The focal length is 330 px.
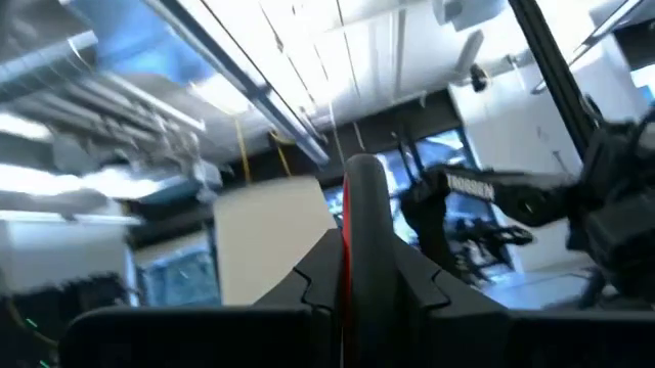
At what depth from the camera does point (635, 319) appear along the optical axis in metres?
0.035

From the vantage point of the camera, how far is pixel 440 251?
0.595 metres

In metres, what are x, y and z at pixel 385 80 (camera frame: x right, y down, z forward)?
(0.537, -1.045, 3.214)

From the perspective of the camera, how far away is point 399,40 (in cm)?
277.5

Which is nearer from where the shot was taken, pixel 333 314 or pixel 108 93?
pixel 333 314

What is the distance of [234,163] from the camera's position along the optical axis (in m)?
3.509

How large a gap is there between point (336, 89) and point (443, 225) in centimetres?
260.8

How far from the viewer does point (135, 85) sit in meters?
2.211

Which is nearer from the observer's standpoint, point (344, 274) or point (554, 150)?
point (344, 274)

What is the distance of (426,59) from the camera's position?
125.16 inches

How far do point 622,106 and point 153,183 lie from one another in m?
4.580

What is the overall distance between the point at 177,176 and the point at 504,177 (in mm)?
2973

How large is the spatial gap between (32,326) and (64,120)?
4.980 feet

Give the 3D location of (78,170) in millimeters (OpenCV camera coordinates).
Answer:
(-1871, -130, 2437)

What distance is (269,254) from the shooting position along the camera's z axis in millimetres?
523

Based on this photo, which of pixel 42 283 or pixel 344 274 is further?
pixel 42 283

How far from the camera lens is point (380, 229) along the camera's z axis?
0.079 meters

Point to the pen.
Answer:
[347,245]
